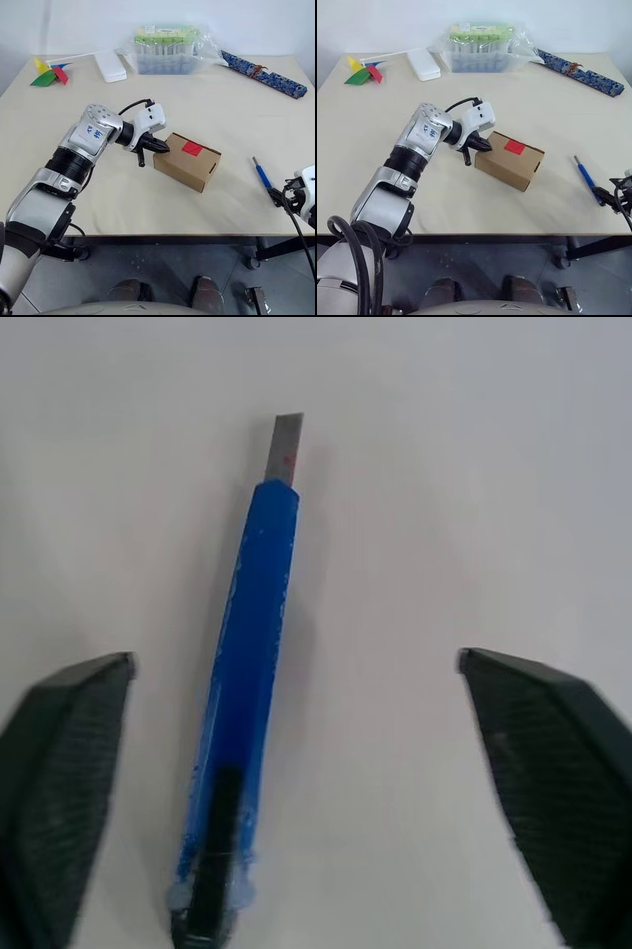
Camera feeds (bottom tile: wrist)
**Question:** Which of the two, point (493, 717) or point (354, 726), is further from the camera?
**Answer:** Point (354, 726)

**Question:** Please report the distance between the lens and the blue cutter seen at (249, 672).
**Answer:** 12.2 centimetres

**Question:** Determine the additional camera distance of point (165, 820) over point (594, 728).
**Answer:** 4.6 centimetres

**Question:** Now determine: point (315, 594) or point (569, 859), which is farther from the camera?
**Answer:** Point (315, 594)

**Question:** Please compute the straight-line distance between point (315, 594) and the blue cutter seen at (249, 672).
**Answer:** 4.2 centimetres

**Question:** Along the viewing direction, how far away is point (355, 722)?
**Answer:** 13.6 centimetres

